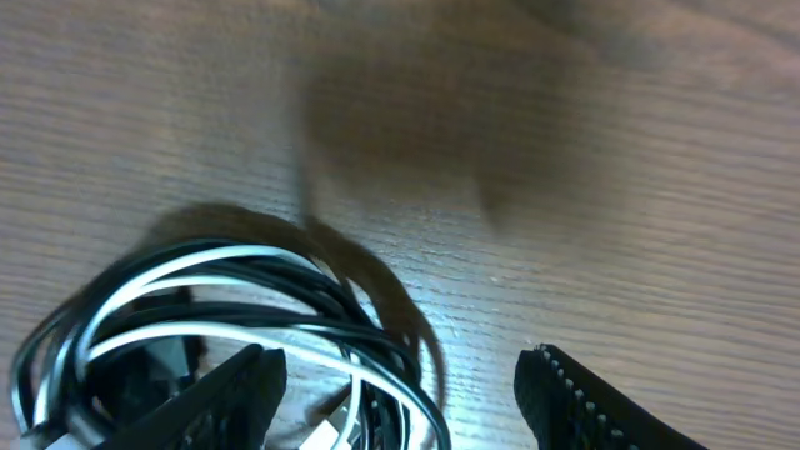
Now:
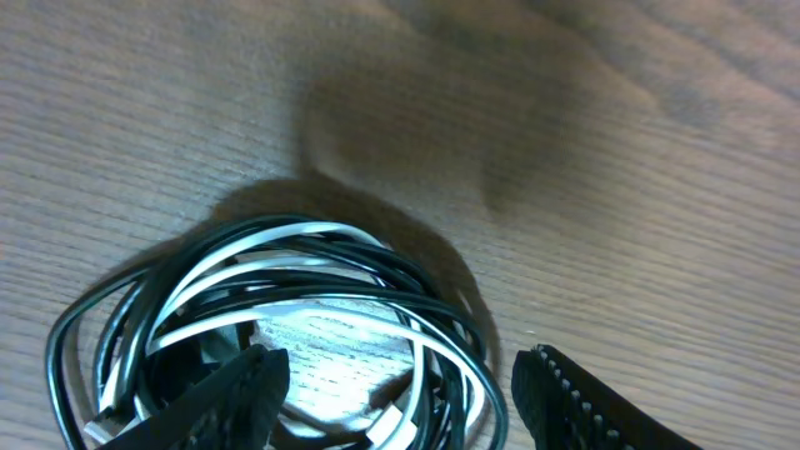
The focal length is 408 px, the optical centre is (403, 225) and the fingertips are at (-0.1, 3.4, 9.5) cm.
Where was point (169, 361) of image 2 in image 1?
[108, 376]
